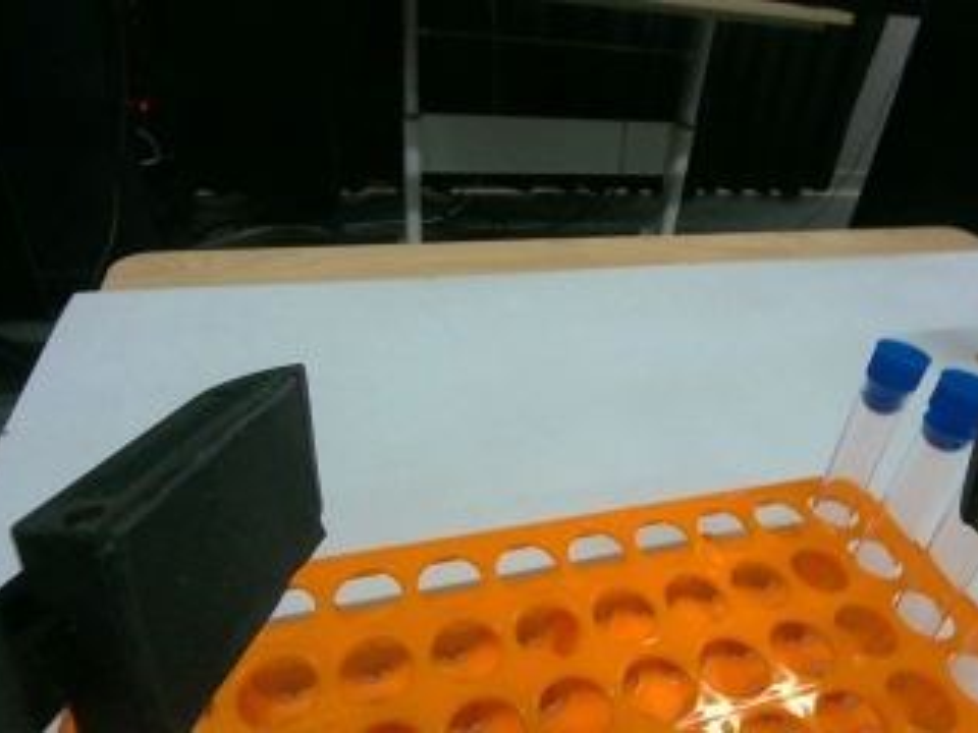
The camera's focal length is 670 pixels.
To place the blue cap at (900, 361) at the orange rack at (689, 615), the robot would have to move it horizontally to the left in the image.
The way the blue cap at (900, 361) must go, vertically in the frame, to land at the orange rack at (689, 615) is down.
